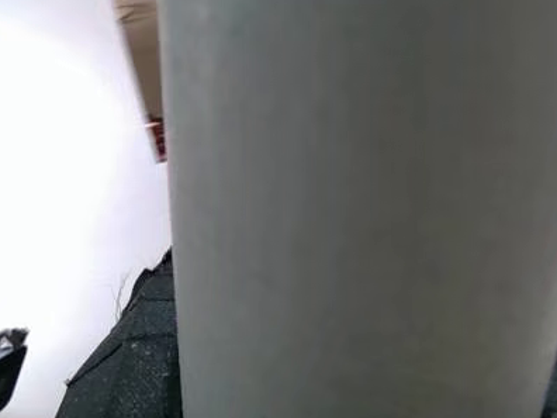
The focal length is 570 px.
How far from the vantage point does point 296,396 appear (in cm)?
5.2

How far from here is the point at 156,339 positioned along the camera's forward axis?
6.8cm

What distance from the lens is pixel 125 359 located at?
0.216 ft

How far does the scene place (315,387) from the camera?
5.2 cm

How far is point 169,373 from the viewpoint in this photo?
63mm

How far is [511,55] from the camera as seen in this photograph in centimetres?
4.3

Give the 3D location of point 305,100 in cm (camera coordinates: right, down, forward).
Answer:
(0.2, -0.9, 4.5)

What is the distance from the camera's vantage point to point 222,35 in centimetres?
4.7

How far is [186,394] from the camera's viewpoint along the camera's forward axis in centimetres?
5.9

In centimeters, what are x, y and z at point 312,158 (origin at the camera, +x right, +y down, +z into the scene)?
(0.3, -0.4, 4.7)

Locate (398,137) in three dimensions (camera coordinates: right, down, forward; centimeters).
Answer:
(0.9, -0.6, 4.5)

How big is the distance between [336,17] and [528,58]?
0.015 metres

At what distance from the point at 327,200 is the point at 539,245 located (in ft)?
0.066

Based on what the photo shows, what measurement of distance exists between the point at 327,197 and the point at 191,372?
2.3 cm

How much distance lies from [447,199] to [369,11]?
0.054 feet

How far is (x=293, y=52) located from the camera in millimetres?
45
